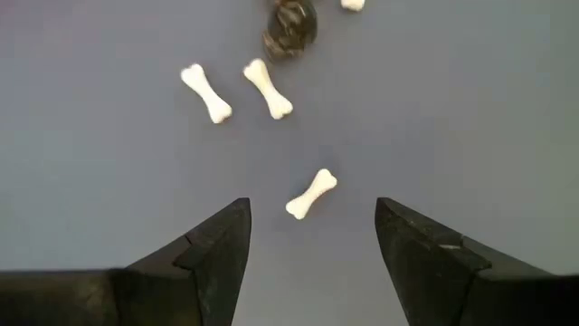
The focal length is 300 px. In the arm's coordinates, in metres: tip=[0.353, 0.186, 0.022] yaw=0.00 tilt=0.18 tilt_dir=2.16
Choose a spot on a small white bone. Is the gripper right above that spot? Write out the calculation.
Small white bone: at (194, 77)
Going straight down, the gripper lands at: (317, 198)
Error right in the image ≈ -0.050 m
Error up in the image ≈ 0.050 m
Image right, in the arm's axes = (cos(yaw), sin(yaw)) = (cos(0.00), sin(0.00)) = (1.000, 0.000)
Image up, in the arm's axes = (-sin(yaw), cos(yaw)) = (0.000, 1.000)
Move = error right × image right + error up × image up = -0.050 × (1.000, 0.000) + 0.050 × (0.000, 1.000) = (-0.050, 0.050) m
Target = tip + move = (0.353, 0.186) + (-0.050, 0.050) = (0.303, 0.236) m
Length of the move = √((-0.050)² + 0.050²) = 0.071 m
Lined up (within 0.02 m)? 0.071 ≥ 0.02, so no
